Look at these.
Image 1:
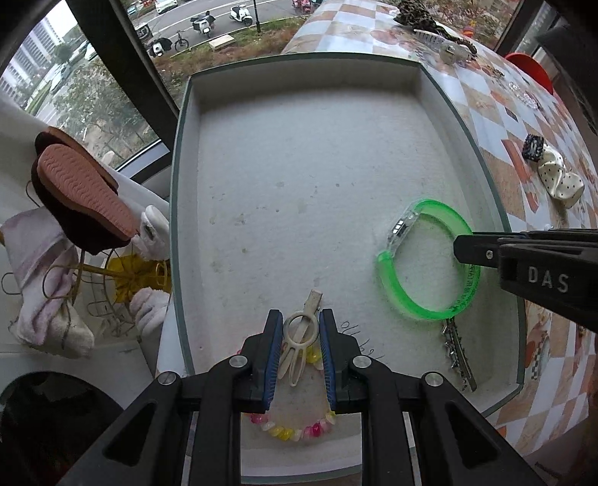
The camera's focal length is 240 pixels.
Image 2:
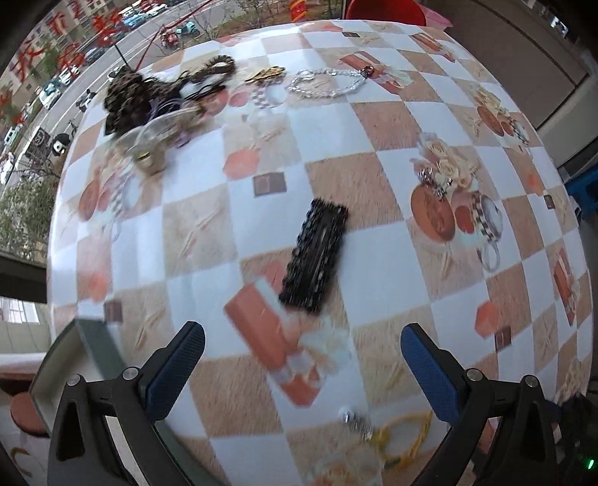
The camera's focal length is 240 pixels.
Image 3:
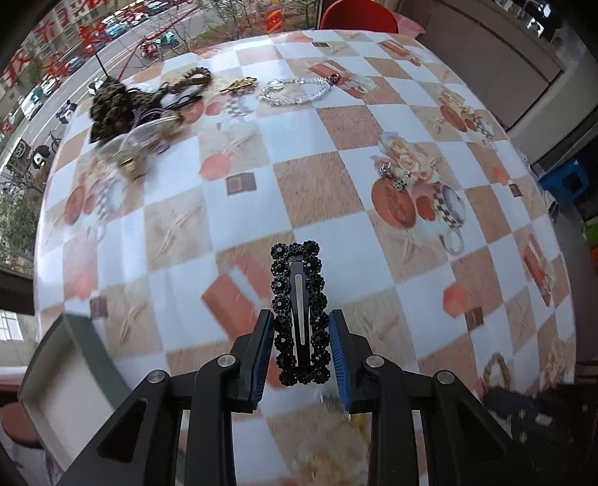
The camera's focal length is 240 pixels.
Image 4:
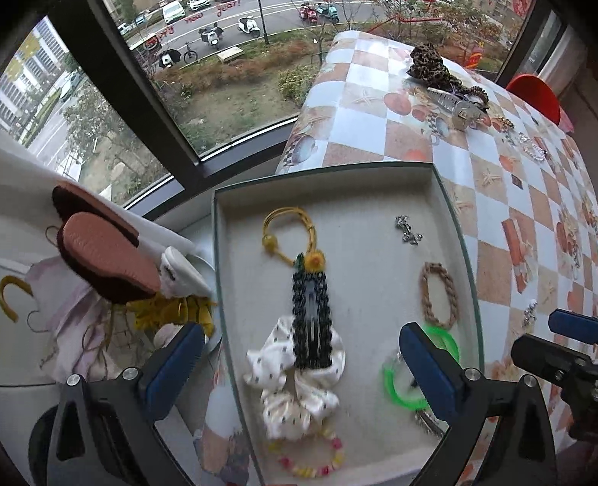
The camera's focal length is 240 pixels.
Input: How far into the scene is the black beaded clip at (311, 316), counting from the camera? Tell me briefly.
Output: Close to 0.173 m.
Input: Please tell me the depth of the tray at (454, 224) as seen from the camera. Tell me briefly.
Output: Approximately 0.180 m.
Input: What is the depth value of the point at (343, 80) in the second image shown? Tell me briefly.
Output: I'd estimate 0.215 m.
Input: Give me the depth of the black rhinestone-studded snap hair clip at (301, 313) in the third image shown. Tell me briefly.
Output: Roughly 0.118 m from the viewpoint.
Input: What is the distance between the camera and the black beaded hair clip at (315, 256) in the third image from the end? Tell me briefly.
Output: 0.156 m or so.
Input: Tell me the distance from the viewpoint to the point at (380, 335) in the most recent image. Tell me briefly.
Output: I'd say 0.181 m.
